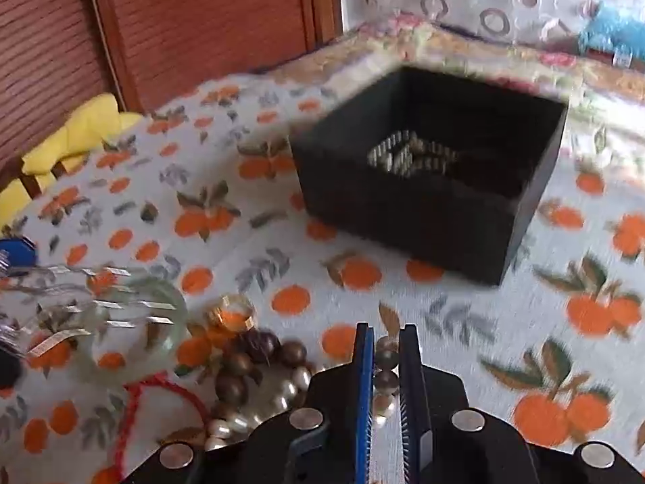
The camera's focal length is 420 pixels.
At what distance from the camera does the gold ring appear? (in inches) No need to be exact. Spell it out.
eight inches
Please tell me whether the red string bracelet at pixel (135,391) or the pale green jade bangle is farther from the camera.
the pale green jade bangle
